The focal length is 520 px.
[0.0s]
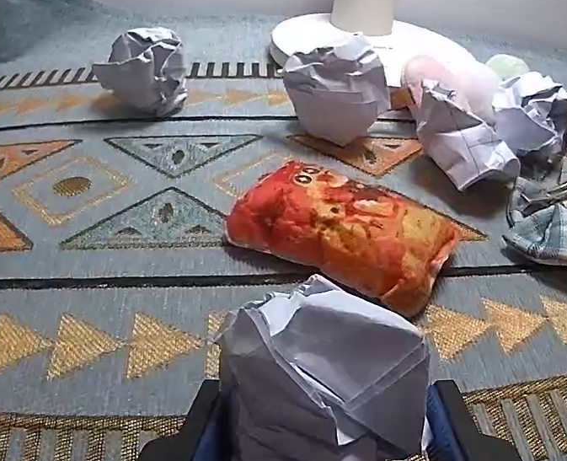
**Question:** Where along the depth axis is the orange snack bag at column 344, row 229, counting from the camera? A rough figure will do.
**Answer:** 0.19 metres

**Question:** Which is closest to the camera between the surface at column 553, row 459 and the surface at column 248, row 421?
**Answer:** the surface at column 248, row 421

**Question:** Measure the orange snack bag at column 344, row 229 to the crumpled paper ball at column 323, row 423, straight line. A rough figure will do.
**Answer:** 0.10 metres

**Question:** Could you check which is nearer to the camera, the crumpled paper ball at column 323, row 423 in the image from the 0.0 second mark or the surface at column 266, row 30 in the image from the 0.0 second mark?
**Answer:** the crumpled paper ball at column 323, row 423 in the image from the 0.0 second mark

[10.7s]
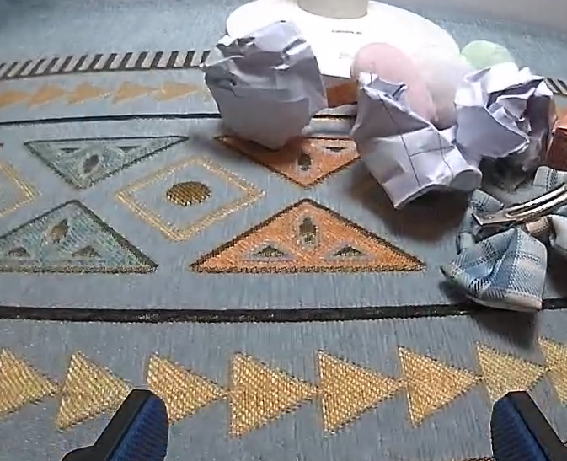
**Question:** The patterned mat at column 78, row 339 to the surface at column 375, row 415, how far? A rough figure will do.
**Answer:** 0.10 metres

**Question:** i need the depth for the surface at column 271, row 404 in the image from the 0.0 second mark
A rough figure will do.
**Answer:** 0.10 metres

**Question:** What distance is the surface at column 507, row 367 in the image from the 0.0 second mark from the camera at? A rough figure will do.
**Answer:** 0.17 metres

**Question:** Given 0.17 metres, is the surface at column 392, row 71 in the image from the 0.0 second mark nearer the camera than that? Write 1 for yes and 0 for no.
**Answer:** 0

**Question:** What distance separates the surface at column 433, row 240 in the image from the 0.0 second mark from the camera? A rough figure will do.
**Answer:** 0.19 metres

